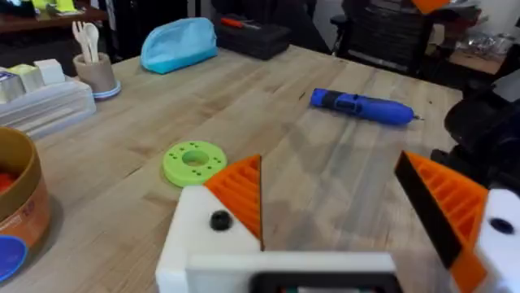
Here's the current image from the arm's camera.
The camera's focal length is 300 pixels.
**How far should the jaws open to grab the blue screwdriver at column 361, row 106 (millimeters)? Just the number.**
45

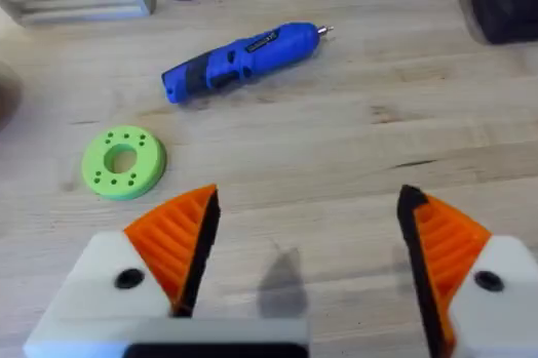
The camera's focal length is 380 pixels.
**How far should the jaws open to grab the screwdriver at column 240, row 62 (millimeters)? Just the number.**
49

